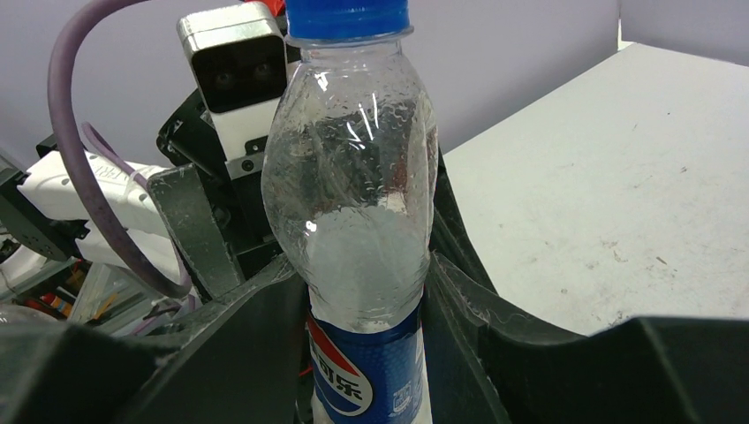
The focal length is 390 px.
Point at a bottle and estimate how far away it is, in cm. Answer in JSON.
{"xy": [350, 165], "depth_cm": 9.7}
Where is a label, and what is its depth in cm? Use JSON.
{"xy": [365, 367], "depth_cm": 12.3}
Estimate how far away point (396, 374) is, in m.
0.13
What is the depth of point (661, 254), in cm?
43.3
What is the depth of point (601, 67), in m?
0.73
